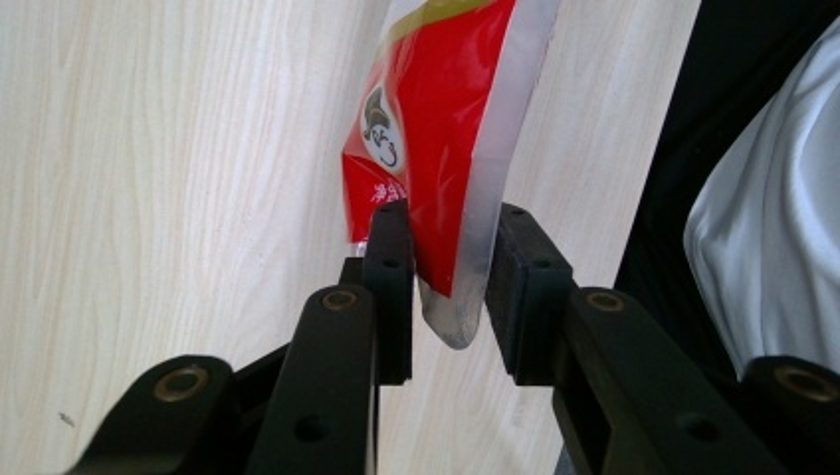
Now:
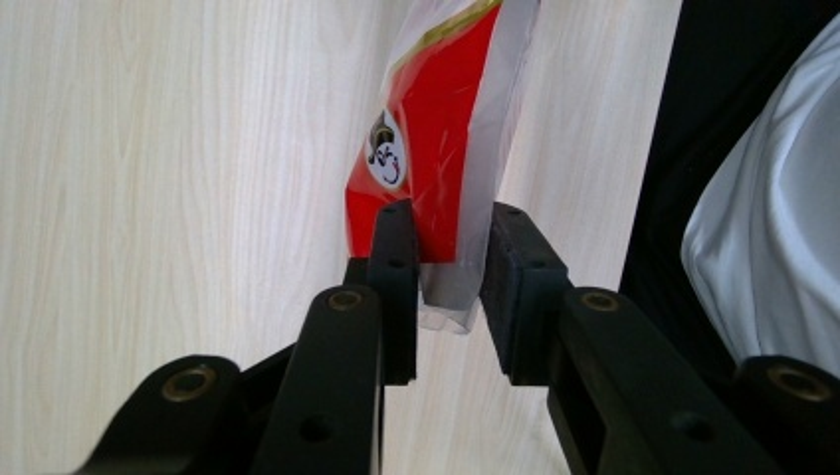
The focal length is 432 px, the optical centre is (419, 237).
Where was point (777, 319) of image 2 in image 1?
[786, 309]
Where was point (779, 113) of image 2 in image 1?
[801, 88]
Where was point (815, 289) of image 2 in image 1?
[832, 275]
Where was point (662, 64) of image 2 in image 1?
[689, 19]
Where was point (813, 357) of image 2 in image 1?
[823, 351]
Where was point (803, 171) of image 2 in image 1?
[827, 149]
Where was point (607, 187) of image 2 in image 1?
[617, 150]
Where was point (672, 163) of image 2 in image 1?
[680, 141]
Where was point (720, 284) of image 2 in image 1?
[725, 271]
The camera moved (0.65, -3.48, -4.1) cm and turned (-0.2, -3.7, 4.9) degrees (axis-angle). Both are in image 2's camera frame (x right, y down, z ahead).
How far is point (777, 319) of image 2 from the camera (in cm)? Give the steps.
In image 1: (786, 309)
Lens distortion: small
Corrected for the turn = (786, 309) rotated by (0.2, 3.7, -4.9) degrees = (842, 277)
Disparity in x = 842 − 777 = 65 px
Pixels from centre = 842 − 419 = 423 px
Depth = (focal length × move right − pixels from centre × move ahead) / disparity = (432 × 0.65 − 423 × (-4.1)) / 65 = (280.8 − (-1734.3)) / 65 = 2015.1 / 65 = 31.0 cm
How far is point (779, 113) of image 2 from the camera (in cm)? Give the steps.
In image 1: (801, 88)
Lens distortion: small
Corrected for the turn = (801, 88) rotated by (0.2, 3.7, -4.9) degrees = (839, 42)
Disparity in y = 42 − 113 = -71 px
Pixels from centre = 42 − 237 = -195 px
Depth = (focal length × move down − pixels from centre × move ahead) / disparity = (432 × (-3.48) − (-195) × (-4.1)) / (-71) = (-1503.36 − 799.5) / (-71) = -2302.86 / (-71) = 32.4 cm
